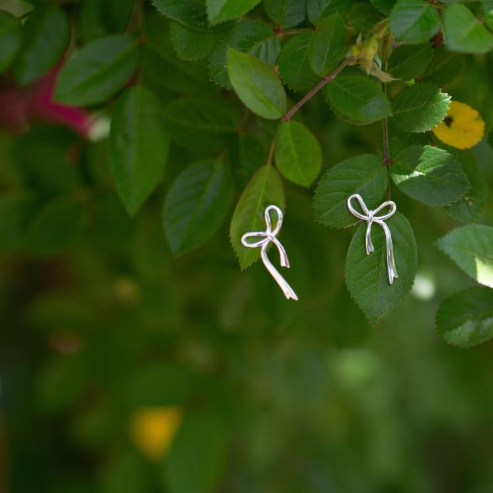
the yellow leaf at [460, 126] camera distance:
35.8 centimeters
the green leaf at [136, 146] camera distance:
38.8 centimeters
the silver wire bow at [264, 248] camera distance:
32.5 centimeters
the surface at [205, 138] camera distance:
39.2 centimeters
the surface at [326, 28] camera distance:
32.7 centimeters
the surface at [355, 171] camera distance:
33.3 centimeters
